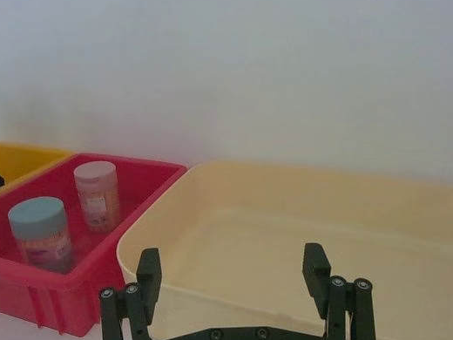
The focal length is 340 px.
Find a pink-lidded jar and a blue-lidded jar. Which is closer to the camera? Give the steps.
Pink-lidded jar: at (96, 178), depth ≈ 39.8 cm
Blue-lidded jar: at (37, 219), depth ≈ 31.3 cm
Depths: 31.3 < 39.8
Answer: blue-lidded jar
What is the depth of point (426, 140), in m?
0.396
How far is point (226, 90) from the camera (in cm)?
43.3
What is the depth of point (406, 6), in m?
0.346
